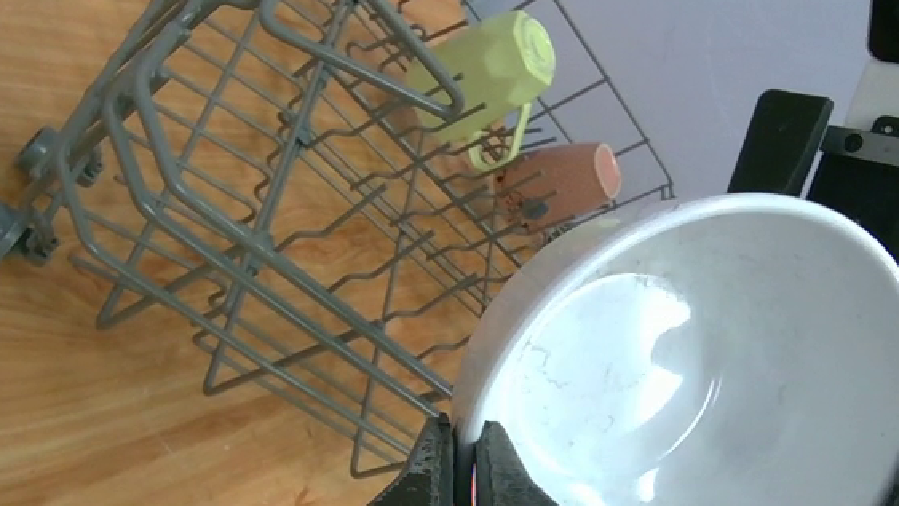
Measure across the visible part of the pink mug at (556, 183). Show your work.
Real span ≈ 11.6 cm
Edges: (500, 204), (616, 162)
Span in the image = √((616 − 500)² + (204 − 162)²) = 123 px
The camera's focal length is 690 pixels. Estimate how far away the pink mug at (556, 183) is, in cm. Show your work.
Distance = focal length × real span ÷ span in the image = 690 × 11.6 ÷ 123 = 65.1 cm
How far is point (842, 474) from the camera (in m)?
0.166
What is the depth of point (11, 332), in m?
0.320
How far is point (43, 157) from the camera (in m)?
0.324
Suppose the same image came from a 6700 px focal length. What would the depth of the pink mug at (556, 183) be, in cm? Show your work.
Distance = focal length × real span ÷ span in the image = 6700 × 11.6 ÷ 123 = 631.9 cm
